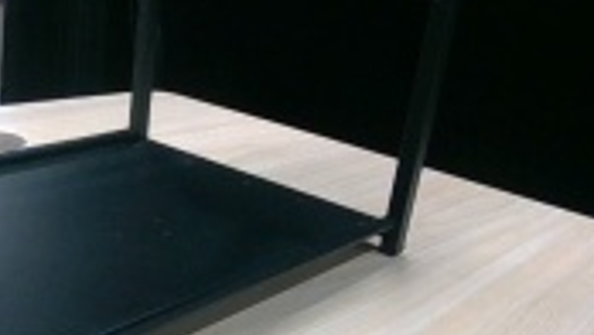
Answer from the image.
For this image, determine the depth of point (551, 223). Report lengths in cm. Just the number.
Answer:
49.4
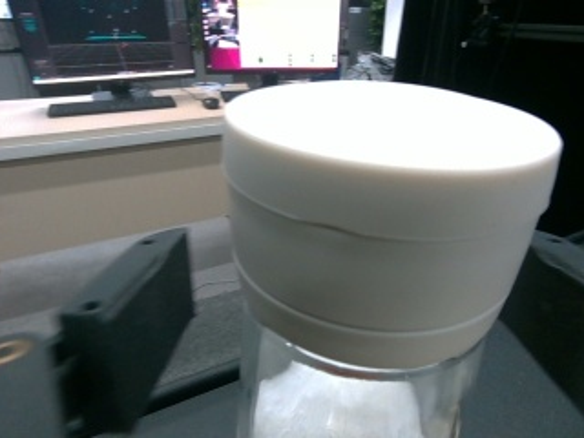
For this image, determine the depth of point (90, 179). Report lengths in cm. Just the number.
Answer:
128.9
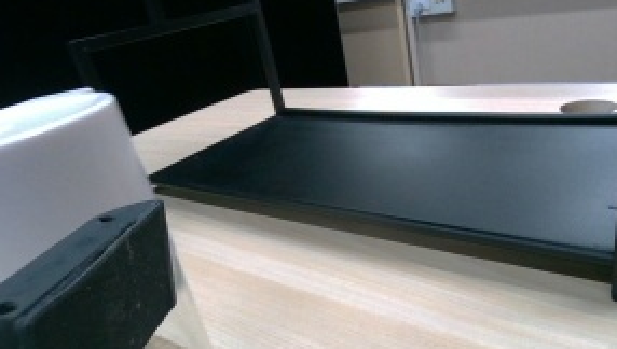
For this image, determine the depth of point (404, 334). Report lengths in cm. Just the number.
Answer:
20.8
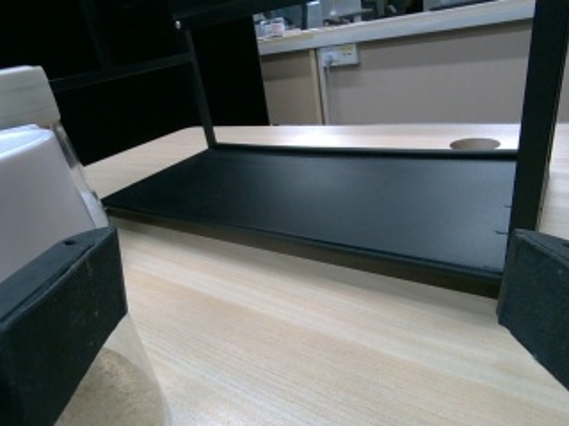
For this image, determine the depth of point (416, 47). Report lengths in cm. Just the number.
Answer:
148.0
